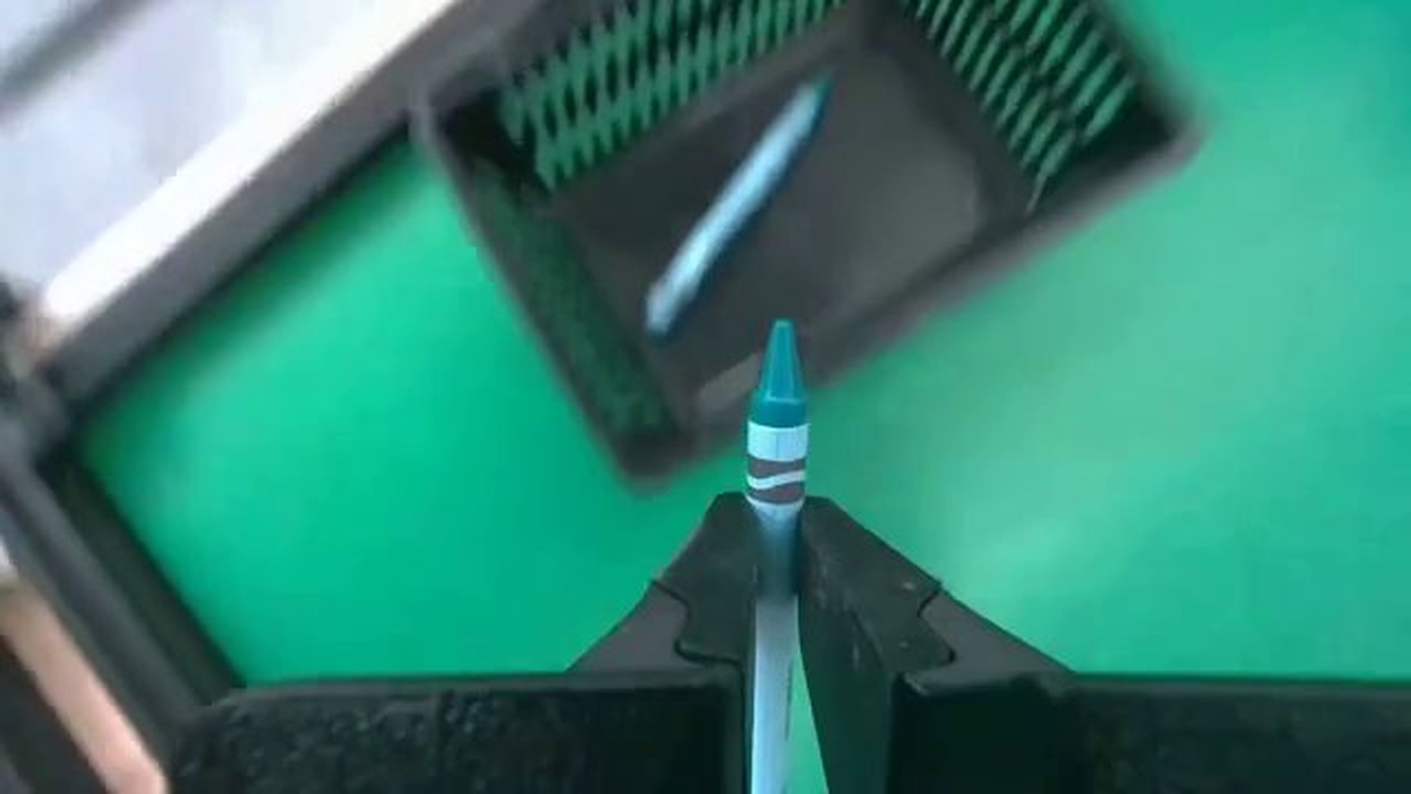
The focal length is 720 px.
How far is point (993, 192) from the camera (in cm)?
21.1
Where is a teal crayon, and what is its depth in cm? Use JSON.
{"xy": [770, 431], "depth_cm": 9.4}
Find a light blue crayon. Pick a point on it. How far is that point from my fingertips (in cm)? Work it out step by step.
Where the fingertips would meet: pixel (778, 528), depth ≈ 11.0 cm
Light blue crayon: pixel (739, 197), depth ≈ 21.2 cm
Ahead = object depth − fingertip depth = 21.2 − 11.0 = 10.2 cm
Right of the fingertips ≈ -0.2 cm
Down from the fingertips ≈ -8.0 cm
Total distance = √(ahead² + right² + down²) = √(10.2² + (-0.2)² + (-8.0)²) = 13.0 cm
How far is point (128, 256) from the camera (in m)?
0.225
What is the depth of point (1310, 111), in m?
0.208
